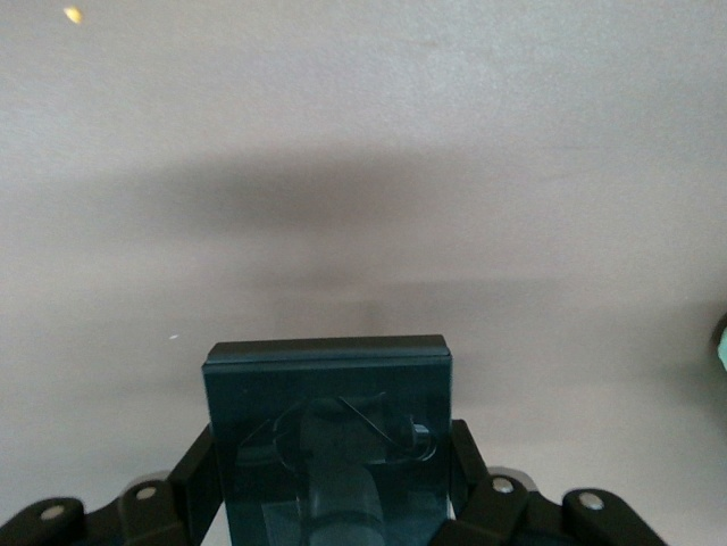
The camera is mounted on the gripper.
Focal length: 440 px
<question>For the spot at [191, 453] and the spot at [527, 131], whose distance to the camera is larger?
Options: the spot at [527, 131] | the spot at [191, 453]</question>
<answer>the spot at [527, 131]</answer>
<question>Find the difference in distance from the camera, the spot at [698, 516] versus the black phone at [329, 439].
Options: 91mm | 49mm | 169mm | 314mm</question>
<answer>91mm</answer>
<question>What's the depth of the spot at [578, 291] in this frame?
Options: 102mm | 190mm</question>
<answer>190mm</answer>
